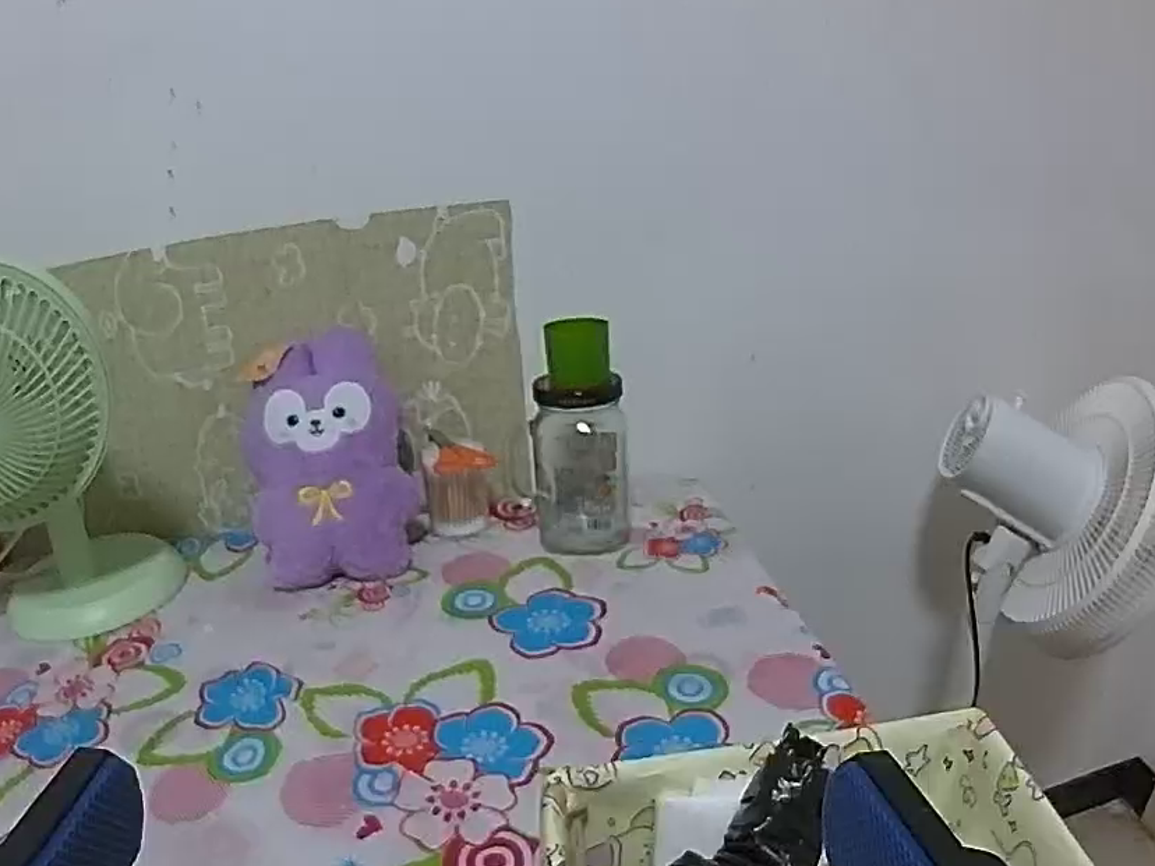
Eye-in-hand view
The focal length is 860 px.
Is the purple plush toy narrow enough to go between the gripper's fingers at their full opening of 200 millimetres? Answer yes or no.
Yes.
The purple plush toy is fixed in place; which horizontal direction should the white fan be shifted to reach it?
Left.
